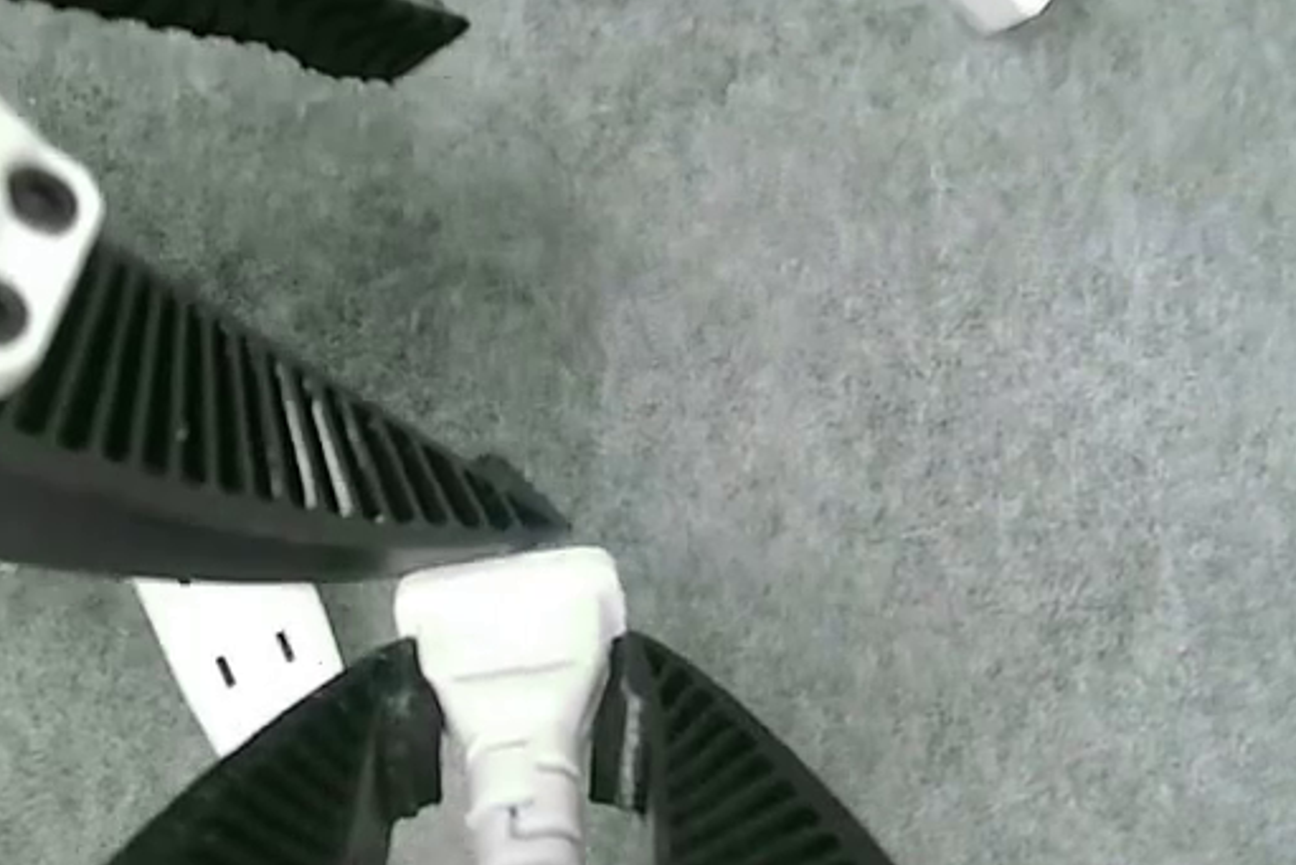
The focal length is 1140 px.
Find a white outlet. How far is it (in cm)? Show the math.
Pixel: (252, 648)
Edges: (173, 672), (320, 598)
Size in the image = √((320 − 173)² + (672 − 598)²) = 165 px
Real size ≈ 3.0 cm
Distance = focal length × real size ÷ size in the image = 1140 × 3.0 ÷ 165 = 20.7 cm
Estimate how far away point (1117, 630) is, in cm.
30.8
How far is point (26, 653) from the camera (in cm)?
22.3
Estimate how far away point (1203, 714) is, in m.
0.321
